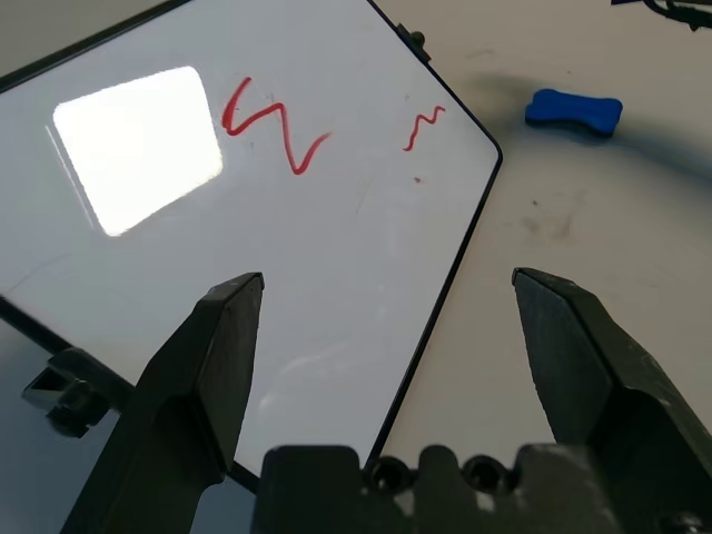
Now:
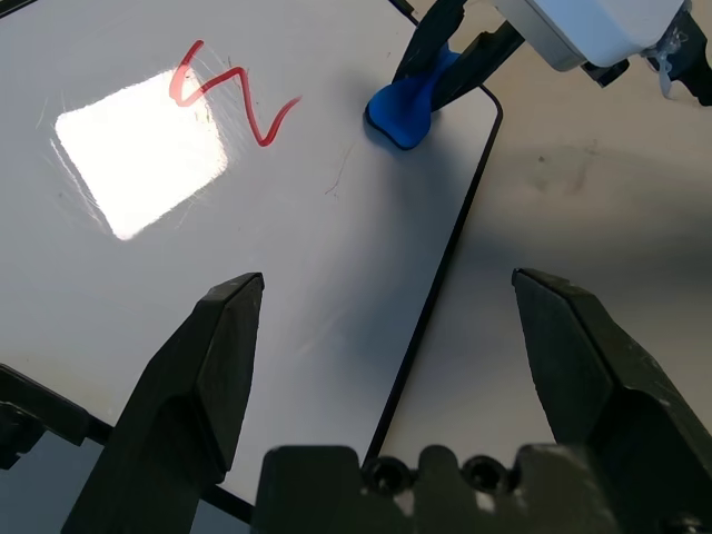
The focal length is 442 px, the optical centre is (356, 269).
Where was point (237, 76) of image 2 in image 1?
[278, 110]
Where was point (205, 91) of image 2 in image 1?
[251, 123]
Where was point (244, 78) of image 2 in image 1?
[283, 113]
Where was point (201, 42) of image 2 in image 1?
[250, 79]
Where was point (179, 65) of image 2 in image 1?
[231, 98]
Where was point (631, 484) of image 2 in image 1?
on the gripper
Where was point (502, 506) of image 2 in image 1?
on the gripper
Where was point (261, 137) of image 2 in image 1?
[296, 166]
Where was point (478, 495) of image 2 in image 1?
on the gripper
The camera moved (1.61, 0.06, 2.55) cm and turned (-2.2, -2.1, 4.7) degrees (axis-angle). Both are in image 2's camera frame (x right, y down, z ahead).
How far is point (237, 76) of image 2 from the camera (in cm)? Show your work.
Match in image 1: (278, 110)
Lens distortion: small
With the camera's turn undone = (278, 110) rotated by (2.2, 2.1, -4.7) degrees = (280, 98)
Disparity in x = 280 − 237 = 43 px
Pixels from centre = 280 − 356 = -76 px
Depth = (focal length × move right − pixels from centre × move ahead) ÷ disparity = (442 × 1.61 − (-76) × 2.55) ÷ 43 = (711.62 − (-193.8)) ÷ 43 = 905.42 ÷ 43 = 21.1 cm
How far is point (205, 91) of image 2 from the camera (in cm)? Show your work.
Match in image 1: (251, 123)
Lens distortion: small
With the camera's turn undone = (251, 123) rotated by (2.2, 2.1, -4.7) degrees = (254, 114)
Disparity in x = 254 − 205 = 49 px
Pixels from centre = 254 − 356 = -102 px
Depth = (focal length × move right − pixels from centre × move ahead) ÷ disparity = (442 × 1.61 − (-102) × 2.55) ÷ 49 = (711.62 − (-260.1)) ÷ 49 = 971.72 ÷ 49 = 19.8 cm
